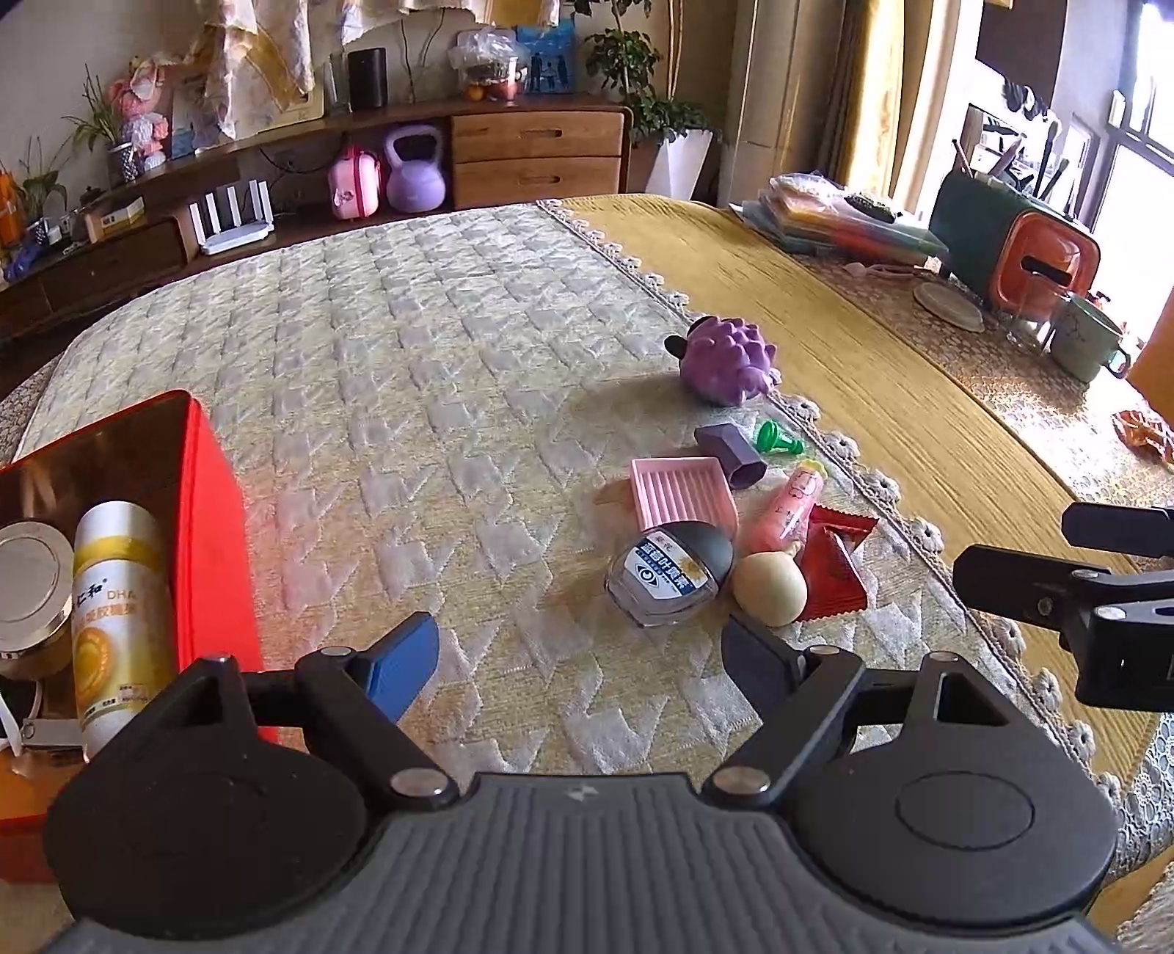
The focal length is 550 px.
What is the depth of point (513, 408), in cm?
29.2
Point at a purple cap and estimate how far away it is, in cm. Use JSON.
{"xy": [729, 443], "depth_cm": 25.6}
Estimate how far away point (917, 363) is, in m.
0.364
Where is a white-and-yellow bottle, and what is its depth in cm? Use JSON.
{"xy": [120, 616], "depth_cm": 13.2}
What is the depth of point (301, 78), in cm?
111.7
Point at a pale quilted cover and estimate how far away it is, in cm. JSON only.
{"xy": [454, 410], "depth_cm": 28.8}
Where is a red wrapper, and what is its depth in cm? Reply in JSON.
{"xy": [832, 565], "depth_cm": 20.4}
